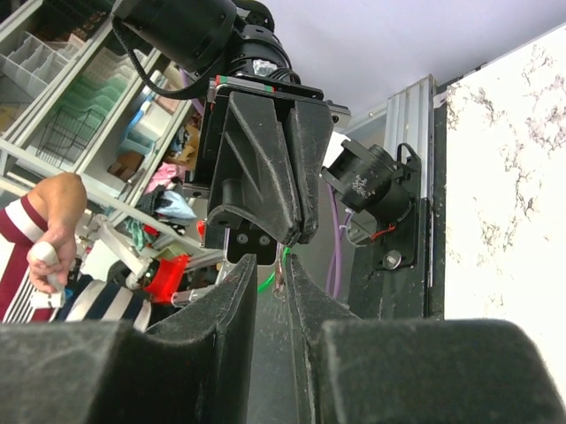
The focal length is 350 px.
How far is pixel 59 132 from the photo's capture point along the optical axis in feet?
6.30

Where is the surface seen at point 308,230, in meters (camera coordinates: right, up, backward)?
(0.009, -0.006, -0.131)

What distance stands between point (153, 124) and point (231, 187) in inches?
87.41

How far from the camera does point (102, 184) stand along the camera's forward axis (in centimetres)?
221.6

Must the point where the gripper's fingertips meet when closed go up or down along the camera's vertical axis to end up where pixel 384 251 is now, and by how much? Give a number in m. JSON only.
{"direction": "down", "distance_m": 0.037}

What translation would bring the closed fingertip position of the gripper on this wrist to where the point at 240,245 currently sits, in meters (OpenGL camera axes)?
(-0.026, -0.002, -0.097)

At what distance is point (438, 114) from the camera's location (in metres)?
0.60

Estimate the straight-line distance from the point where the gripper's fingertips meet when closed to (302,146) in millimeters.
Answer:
52

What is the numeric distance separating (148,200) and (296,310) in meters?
2.08

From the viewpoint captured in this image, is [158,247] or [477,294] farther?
[158,247]

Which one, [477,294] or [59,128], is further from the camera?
[59,128]

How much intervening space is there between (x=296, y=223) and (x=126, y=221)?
7.220ft

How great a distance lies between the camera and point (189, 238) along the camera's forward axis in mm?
2124

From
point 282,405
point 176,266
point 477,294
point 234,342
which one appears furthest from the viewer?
point 176,266

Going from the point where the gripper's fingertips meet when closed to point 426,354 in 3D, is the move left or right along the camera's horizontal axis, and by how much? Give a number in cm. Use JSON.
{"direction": "right", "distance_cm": 1.9}

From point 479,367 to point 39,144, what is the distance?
235.0cm

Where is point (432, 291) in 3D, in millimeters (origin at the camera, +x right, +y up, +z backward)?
(190, -99, -444)

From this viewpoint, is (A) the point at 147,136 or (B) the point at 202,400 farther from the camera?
(A) the point at 147,136

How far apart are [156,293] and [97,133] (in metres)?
1.34

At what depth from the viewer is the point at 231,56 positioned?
23.8 centimetres

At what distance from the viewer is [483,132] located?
0.50 meters

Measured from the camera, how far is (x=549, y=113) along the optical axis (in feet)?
1.43

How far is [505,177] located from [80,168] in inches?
80.04

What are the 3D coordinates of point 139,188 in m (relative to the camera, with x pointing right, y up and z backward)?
(-0.858, 0.149, -2.033)

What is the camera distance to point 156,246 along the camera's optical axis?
7.144ft

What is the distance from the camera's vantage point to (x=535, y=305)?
34.6 cm

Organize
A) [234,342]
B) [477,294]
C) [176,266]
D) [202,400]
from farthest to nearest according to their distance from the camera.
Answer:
[176,266], [477,294], [234,342], [202,400]
